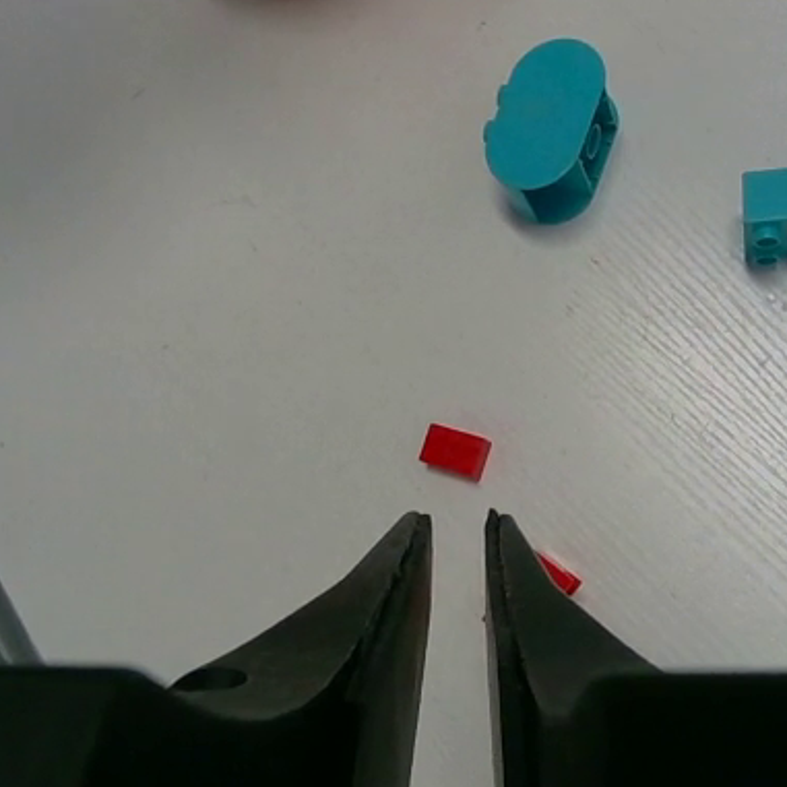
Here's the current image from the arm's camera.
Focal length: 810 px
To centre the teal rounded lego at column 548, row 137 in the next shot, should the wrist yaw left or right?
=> right
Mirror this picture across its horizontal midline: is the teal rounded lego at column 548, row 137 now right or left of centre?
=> right
